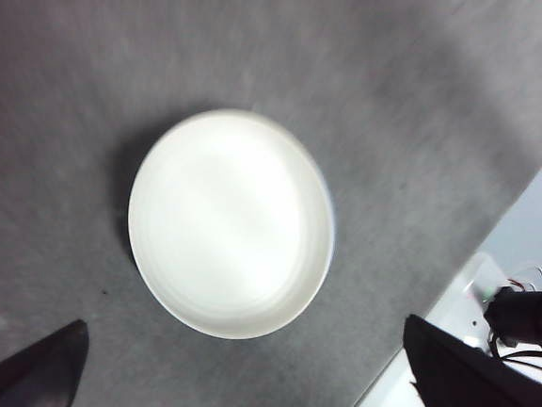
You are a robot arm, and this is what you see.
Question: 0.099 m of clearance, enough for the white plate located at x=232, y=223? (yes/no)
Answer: No.

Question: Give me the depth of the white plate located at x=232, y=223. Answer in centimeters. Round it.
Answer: That's 41 cm.

